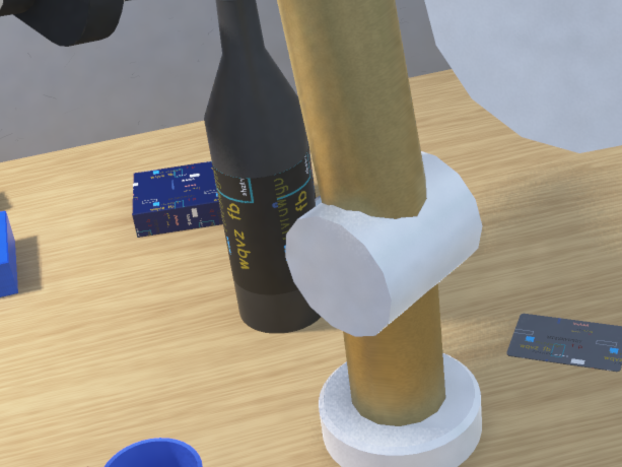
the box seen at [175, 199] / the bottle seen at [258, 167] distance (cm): 24.9
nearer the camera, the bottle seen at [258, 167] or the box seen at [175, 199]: bottle
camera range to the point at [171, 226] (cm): 112.8
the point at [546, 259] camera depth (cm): 102.9
